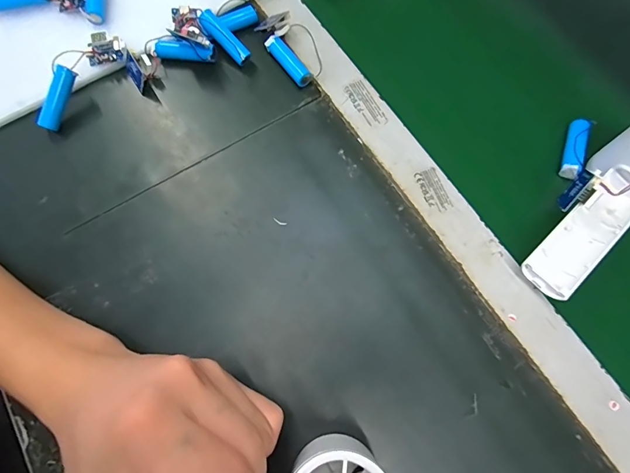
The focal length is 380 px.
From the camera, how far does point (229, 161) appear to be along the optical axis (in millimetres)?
303

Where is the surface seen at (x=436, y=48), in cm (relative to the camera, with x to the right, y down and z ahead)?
(15.7, -24.2, 49.0)

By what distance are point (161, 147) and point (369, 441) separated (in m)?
0.266

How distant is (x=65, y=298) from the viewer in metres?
0.267

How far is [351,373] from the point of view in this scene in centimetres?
26.1

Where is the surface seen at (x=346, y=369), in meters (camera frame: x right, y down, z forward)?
(0.022, 0.091, 0.262)

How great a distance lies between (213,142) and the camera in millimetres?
308

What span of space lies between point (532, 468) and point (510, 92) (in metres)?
0.456

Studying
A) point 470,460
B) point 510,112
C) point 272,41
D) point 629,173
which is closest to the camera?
point 470,460

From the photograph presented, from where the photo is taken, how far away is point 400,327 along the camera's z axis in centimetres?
26.6

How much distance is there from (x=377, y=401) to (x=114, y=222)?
23.0cm

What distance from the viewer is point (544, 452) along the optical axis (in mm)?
236

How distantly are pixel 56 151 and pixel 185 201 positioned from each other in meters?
0.120

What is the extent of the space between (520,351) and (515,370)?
0.014 meters

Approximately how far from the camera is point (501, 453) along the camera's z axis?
0.236 metres

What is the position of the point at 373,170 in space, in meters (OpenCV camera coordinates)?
(0.046, -0.052, 0.300)

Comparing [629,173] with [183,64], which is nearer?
[629,173]

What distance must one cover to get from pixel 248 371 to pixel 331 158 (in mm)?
169

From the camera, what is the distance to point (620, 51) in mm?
814

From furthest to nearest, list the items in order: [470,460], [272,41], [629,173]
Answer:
[272,41] → [629,173] → [470,460]

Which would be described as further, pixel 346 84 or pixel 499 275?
pixel 346 84

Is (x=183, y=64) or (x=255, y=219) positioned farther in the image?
(x=183, y=64)

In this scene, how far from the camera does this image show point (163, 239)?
283mm
